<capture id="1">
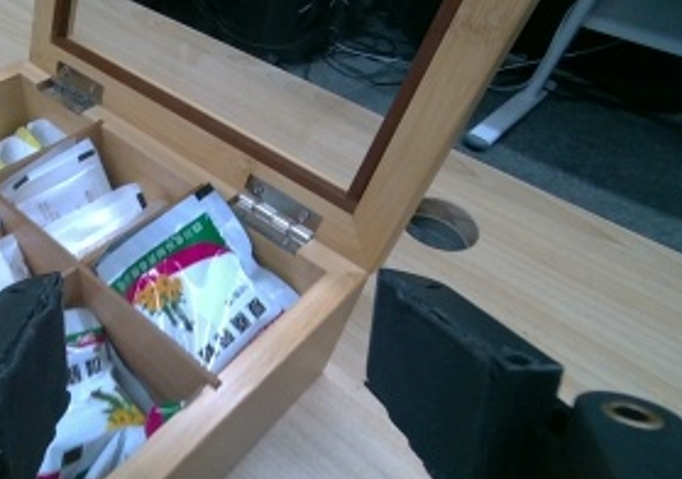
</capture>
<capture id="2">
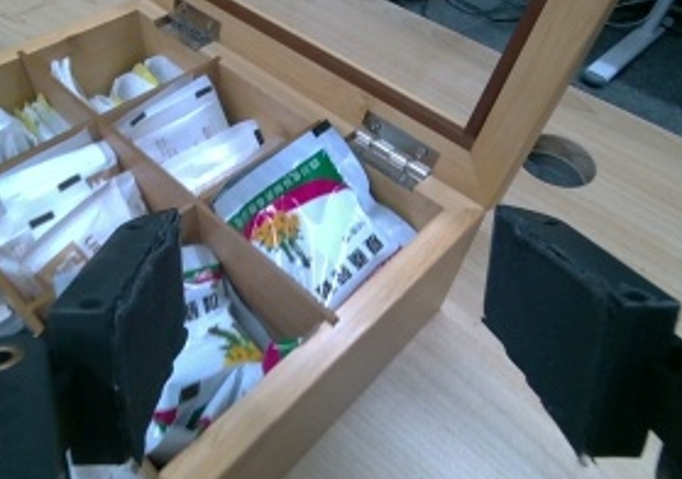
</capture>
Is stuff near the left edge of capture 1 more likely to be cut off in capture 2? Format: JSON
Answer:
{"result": "no"}
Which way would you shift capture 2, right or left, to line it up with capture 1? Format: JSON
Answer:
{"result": "left"}
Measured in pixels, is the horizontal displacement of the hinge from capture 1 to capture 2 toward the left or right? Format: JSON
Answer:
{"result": "right"}
